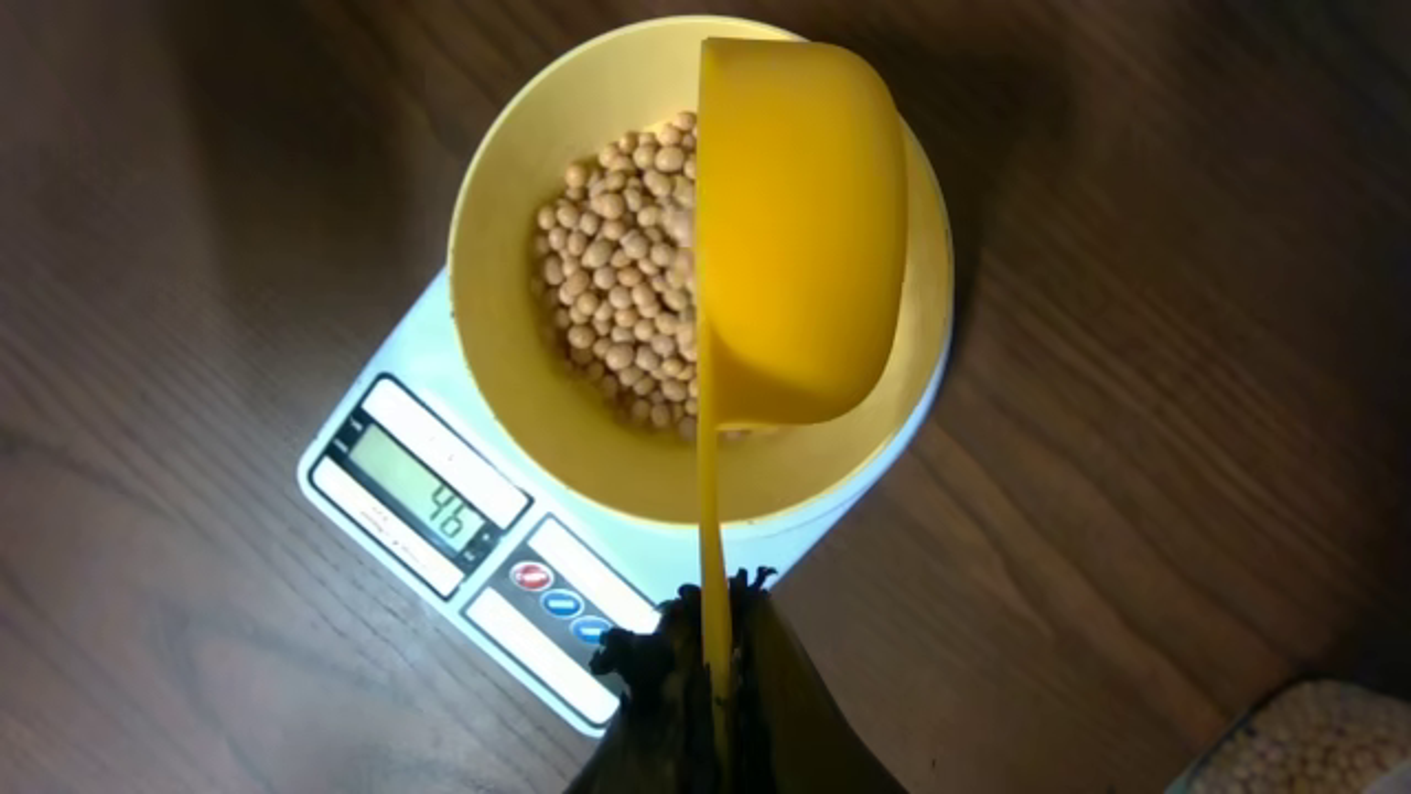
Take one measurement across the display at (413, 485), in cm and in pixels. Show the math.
Physical span ≈ 5.1 cm
Edge pixels: (360, 439), (471, 536)
Span in the image = √((471 − 360)² + (536 − 439)²) = 147 px
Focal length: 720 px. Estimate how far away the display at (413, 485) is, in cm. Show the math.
Depth = focal length × physical span / span in the image = 720 × 5.1 / 147 = 25.0 cm
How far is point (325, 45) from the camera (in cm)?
24.3
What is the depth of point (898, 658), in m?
0.265
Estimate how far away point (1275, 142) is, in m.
0.231
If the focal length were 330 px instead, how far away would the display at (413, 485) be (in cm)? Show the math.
Depth = focal length × physical span / span in the image = 330 × 5.1 / 147 = 11.4 cm
